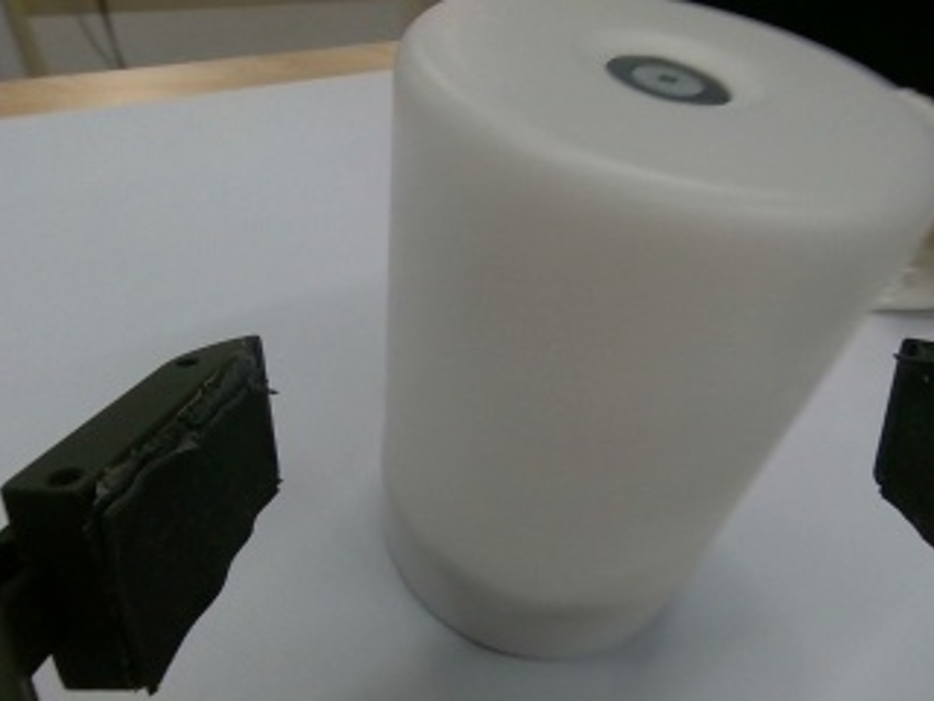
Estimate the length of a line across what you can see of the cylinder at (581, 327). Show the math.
Real size: about 7.3 cm
Endpoints: (390, 322), (845, 336)
Apparent size = sqrt((845 - 390)^2 + (336 - 322)^2) = 455 px
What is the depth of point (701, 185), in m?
0.070
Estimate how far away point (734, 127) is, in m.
0.084
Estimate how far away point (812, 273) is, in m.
0.077
